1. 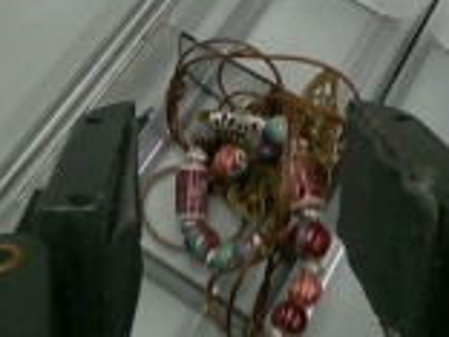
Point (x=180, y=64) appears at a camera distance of 188 mm.
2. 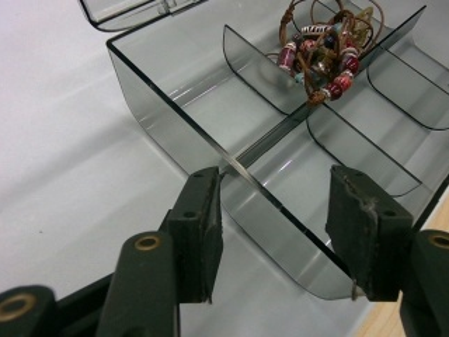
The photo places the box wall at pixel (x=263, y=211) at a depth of 101 mm.
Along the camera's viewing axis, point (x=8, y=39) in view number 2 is 174 mm out.
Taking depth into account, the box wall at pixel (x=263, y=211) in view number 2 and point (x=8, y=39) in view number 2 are 170 mm apart.
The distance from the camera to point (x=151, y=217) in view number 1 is 187 mm.
